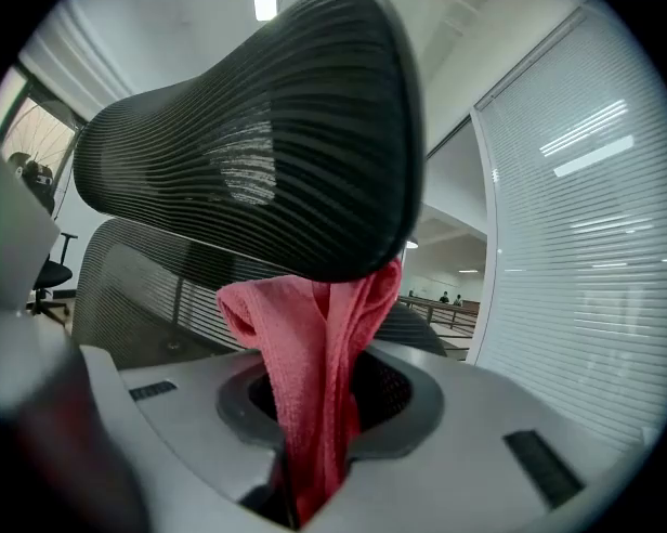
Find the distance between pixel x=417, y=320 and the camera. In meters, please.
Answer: roughly 0.117 m
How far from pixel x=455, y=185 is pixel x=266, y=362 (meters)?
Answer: roughly 2.343 m
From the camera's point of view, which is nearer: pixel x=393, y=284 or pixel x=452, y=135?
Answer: pixel x=393, y=284
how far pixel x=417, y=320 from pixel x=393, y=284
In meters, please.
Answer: roughly 0.077 m
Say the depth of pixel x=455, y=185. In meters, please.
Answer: roughly 1.563 m
